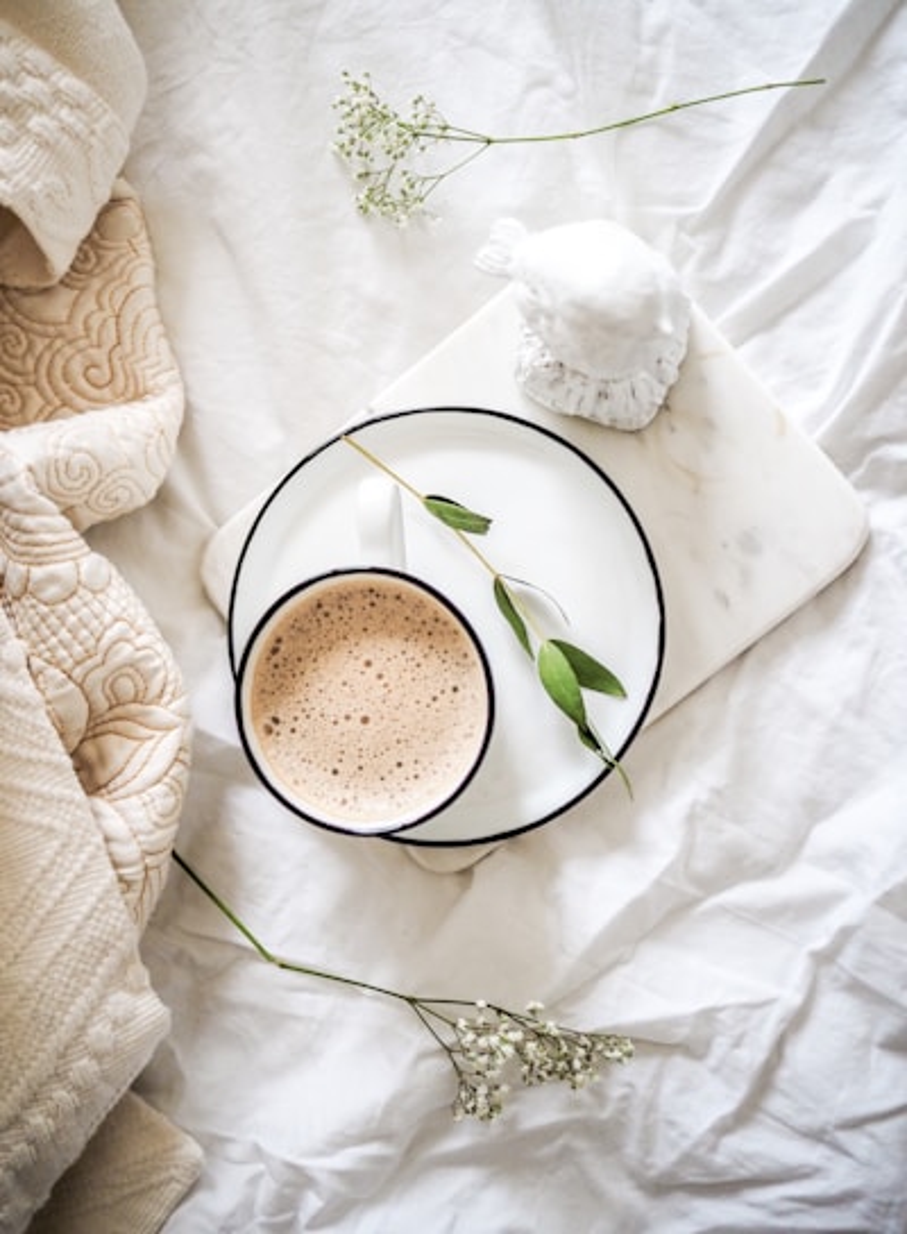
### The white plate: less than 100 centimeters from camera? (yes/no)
yes

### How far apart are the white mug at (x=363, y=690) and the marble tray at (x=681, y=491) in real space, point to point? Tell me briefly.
The distance is about 14.9 centimeters.

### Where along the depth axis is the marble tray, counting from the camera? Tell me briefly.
61.7 centimeters from the camera.

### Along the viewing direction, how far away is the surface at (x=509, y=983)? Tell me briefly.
Depth: 62.4 centimeters.

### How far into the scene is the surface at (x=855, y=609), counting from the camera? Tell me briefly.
It's 61.9 centimeters away.

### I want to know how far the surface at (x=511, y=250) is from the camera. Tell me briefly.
The camera is 60.5 centimeters from the surface at (x=511, y=250).

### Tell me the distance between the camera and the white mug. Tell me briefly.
About 57.9 centimeters from the camera.

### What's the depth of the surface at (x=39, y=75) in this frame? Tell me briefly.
Close to 59.3 centimeters.

